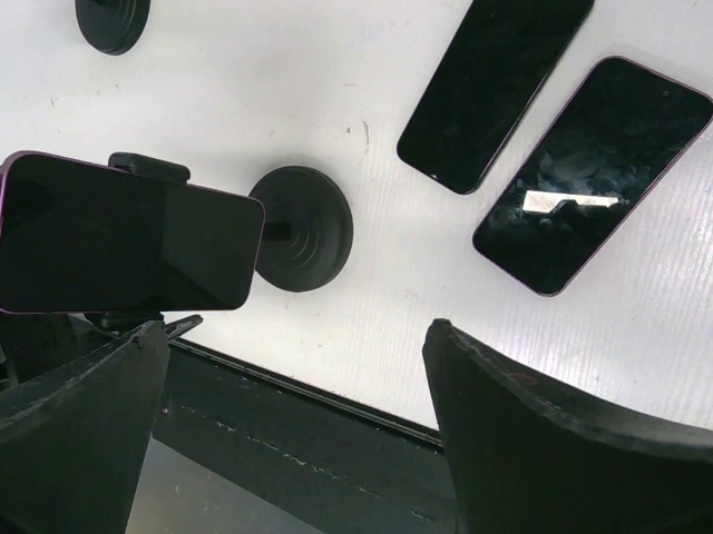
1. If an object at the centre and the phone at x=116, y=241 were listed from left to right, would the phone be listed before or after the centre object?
Before
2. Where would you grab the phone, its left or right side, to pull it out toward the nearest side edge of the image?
Left
